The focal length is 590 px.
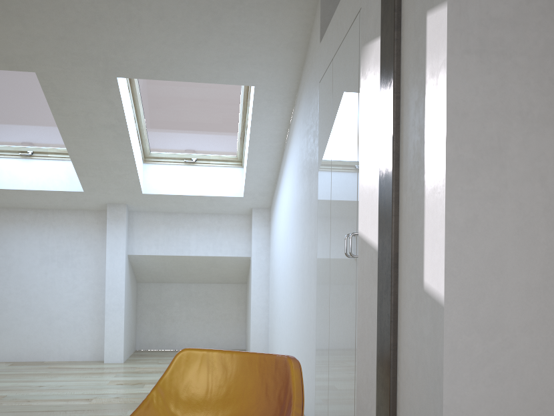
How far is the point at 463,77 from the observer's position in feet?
4.33

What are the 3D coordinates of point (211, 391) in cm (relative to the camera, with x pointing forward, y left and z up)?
(223, 25, -70)

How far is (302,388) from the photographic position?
6.66 ft

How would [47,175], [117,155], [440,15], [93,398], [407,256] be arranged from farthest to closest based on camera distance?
[47,175] > [117,155] > [93,398] > [407,256] > [440,15]

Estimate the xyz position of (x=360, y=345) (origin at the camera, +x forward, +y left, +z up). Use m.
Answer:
(1.98, -0.29, -0.47)

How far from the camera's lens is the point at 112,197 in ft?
21.1

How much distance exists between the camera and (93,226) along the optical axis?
665 centimetres

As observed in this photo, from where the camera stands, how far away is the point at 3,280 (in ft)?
21.3

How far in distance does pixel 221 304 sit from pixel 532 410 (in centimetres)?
646

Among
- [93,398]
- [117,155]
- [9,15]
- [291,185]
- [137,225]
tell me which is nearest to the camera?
[9,15]

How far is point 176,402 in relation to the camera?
7.22 ft

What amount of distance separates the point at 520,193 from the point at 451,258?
219 millimetres

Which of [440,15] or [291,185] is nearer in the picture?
[440,15]

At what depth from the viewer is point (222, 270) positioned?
7146 millimetres

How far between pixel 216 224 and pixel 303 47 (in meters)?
2.85

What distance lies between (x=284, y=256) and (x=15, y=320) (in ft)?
10.4

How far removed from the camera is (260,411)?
83.0 inches

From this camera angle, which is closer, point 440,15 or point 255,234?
point 440,15

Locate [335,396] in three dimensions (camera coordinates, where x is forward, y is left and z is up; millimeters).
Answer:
(3084, -311, -1009)

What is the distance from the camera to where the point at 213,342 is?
24.5ft

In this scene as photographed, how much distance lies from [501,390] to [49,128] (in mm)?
5551

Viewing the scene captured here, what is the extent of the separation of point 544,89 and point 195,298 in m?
6.55

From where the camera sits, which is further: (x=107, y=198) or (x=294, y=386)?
(x=107, y=198)
